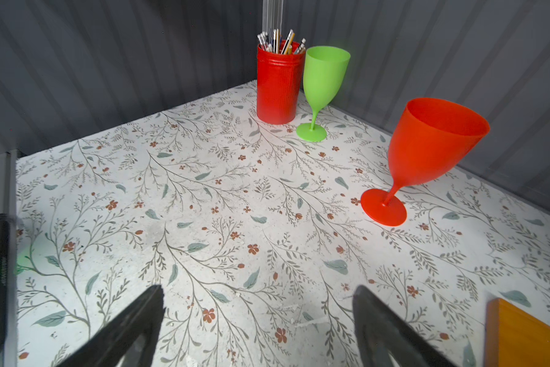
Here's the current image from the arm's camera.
**Which side of the red plastic goblet seen at (429,143) would you tap to send it away from the middle of the picture, right or left?**
left

**Should an alarm that triggers when the tabletop covering seen at (194,200) is left of the gripper in the camera view stay silent?**
no

**If you rotated this photo by 180 degrees, would the red pencil cup seen at (280,69) be the lower of the two, compared with the tabletop covering seen at (194,200)?**
yes

**In image pixels, stepping by dx = x of the red pencil cup seen at (280,69) minus x of the red plastic goblet seen at (429,143) moves you which way, right or left?**
left

**Which of the two gets the smaller horizontal pixel coordinate, the red pencil cup seen at (280,69) or the tabletop covering seen at (194,200)?**
the tabletop covering

**Suppose you skip the tabletop covering seen at (194,200) except when it is farther from the camera than the red plastic goblet seen at (429,143). Do you skip the tabletop covering seen at (194,200)?**
no

